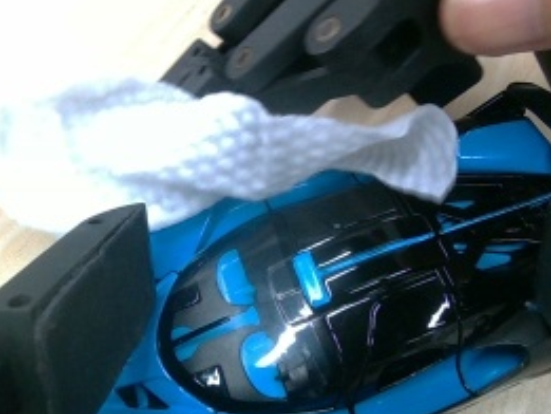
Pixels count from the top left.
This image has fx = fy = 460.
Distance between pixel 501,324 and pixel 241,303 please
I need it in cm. approx. 5.5 centimetres
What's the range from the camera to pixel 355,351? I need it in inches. approx. 3.5 inches
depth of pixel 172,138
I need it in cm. approx. 9.2 centimetres
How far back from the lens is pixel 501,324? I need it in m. approx. 0.094 metres
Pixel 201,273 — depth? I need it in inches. approx. 4.0 inches
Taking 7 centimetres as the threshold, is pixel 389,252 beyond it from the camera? yes
